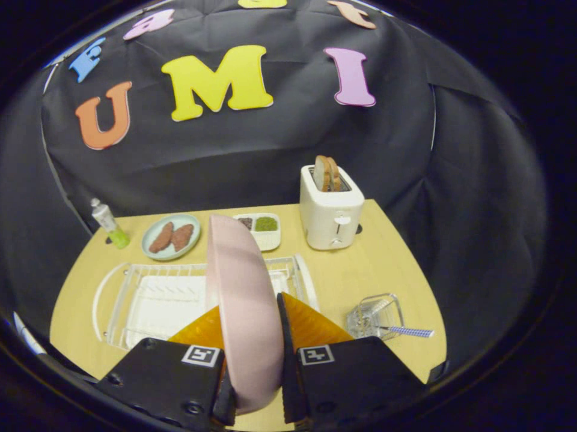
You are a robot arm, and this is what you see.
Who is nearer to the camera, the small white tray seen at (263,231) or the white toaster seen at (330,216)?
the white toaster
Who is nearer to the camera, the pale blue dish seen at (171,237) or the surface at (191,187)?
the pale blue dish seen at (171,237)
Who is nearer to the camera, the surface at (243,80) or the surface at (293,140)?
the surface at (243,80)
